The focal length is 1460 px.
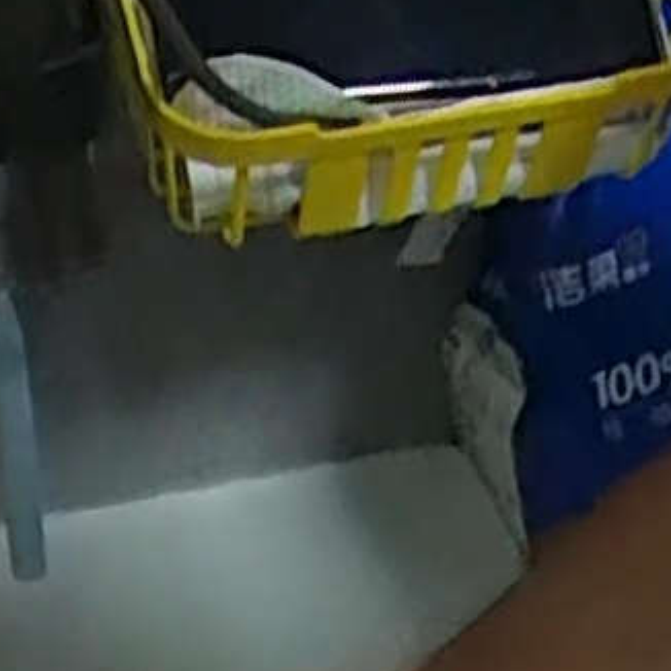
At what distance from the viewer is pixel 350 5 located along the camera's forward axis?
491 millimetres

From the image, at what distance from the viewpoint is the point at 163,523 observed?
25.71 inches

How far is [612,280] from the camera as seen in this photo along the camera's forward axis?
59.7 cm

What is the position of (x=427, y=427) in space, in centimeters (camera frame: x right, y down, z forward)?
(4.3, 4.3, 70.1)

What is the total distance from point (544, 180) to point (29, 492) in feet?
0.70

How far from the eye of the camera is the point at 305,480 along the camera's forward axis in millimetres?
681

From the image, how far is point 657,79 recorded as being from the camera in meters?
0.48

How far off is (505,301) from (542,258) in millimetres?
27

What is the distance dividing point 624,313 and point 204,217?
208mm

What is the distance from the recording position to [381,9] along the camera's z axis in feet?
1.62

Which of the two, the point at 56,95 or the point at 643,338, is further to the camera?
the point at 643,338

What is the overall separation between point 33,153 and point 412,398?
0.33 metres

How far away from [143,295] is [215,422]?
82mm

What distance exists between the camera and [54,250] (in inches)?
17.07

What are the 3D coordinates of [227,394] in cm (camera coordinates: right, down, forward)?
(-4.8, 2.6, 65.1)

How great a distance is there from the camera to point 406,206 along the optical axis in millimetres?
484

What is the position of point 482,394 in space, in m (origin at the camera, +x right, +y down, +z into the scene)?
(0.062, 0.025, 0.631)

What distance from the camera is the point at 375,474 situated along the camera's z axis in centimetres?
68.8

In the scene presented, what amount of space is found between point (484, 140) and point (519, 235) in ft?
0.49
